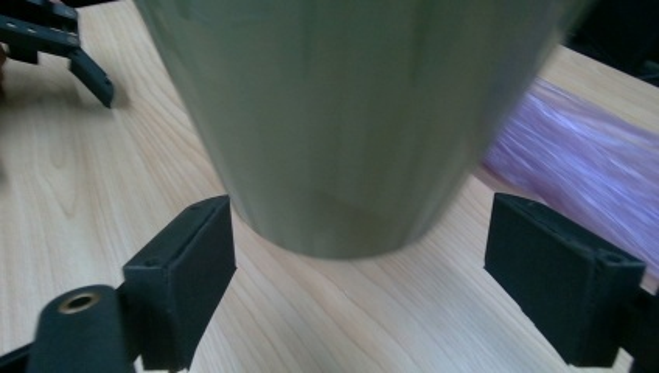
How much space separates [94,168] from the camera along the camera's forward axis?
9.05 inches

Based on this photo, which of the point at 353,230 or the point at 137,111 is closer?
the point at 353,230

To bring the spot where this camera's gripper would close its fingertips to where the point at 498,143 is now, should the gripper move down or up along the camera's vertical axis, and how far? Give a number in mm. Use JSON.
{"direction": "up", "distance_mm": 42}

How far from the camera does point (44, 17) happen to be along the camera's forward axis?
9.70 inches

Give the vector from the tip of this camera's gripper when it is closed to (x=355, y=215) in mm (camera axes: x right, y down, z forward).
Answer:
(4, 5, 45)

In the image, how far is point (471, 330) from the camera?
16.7 cm

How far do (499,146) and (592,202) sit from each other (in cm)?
7.0

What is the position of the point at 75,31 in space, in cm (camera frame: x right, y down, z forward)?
(-19.6, -12.1, 25.9)

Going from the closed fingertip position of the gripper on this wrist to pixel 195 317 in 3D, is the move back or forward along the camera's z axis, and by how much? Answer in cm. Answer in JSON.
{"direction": "back", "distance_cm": 4.1}

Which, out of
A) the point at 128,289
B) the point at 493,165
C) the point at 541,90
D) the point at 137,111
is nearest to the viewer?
the point at 128,289

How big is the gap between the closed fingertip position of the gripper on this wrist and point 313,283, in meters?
0.08

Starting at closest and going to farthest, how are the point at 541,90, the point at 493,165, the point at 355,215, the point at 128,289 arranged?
the point at 128,289
the point at 355,215
the point at 493,165
the point at 541,90

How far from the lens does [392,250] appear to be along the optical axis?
0.20 m

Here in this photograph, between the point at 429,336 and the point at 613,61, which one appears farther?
the point at 613,61

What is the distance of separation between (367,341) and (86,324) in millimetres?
134

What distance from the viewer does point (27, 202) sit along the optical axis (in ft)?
0.69

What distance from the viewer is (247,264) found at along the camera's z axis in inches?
7.33

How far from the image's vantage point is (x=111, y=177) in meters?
0.23

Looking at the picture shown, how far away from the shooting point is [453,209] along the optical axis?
0.22 meters

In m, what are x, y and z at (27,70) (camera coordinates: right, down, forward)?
(-0.272, -0.106, 0.303)

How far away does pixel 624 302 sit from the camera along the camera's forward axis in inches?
2.54

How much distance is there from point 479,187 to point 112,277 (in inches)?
9.02

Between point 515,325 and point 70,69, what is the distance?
0.35m

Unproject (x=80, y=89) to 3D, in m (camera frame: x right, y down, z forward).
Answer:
(-0.213, -0.085, 0.287)

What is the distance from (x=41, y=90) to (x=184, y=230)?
311mm

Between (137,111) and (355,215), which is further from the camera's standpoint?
(137,111)
